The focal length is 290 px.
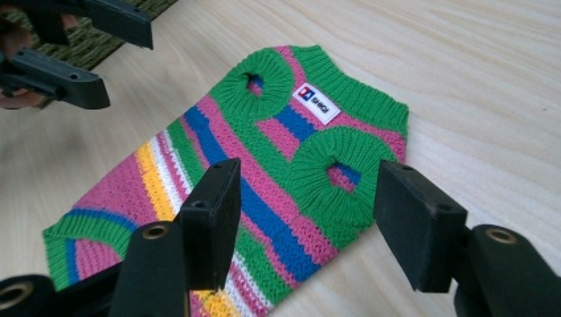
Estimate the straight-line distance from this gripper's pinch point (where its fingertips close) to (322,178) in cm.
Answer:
5.9

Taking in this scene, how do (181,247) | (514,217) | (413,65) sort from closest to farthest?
(181,247) < (514,217) < (413,65)

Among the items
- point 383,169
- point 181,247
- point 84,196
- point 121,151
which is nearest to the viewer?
point 181,247

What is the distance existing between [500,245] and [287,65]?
0.607 feet

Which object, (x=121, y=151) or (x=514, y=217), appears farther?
(x=121, y=151)

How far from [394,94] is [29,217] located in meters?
0.321

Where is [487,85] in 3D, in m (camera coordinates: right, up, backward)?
(0.126, 0.045, -0.173)

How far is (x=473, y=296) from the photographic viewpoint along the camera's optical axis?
6.4cm

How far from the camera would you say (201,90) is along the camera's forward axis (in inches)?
9.91

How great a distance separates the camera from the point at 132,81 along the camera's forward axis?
291 mm

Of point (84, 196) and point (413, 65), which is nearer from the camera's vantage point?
point (413, 65)

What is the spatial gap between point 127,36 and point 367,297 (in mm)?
214

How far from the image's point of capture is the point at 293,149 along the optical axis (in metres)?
0.187

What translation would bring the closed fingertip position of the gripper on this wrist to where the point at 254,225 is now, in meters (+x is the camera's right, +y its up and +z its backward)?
(-0.024, -0.031, -0.060)

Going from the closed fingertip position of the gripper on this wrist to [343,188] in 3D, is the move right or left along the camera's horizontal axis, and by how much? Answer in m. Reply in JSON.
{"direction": "right", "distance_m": 0.029}

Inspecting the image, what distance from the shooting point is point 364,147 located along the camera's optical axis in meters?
0.171

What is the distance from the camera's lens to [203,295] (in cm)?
16.4

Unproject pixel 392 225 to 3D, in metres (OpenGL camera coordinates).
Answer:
(0.036, -0.021, -0.091)

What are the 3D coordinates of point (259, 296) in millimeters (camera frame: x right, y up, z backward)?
(-10, -74, -155)

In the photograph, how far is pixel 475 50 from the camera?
185mm

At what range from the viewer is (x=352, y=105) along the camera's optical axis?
0.186 metres

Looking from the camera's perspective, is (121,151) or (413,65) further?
(121,151)

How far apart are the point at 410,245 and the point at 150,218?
0.178m

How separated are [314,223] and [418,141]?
0.263 feet

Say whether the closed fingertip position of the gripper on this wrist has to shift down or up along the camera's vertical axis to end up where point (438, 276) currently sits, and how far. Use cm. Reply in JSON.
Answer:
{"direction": "down", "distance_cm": 2.2}

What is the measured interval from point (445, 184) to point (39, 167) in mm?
351

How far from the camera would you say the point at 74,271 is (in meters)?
0.207
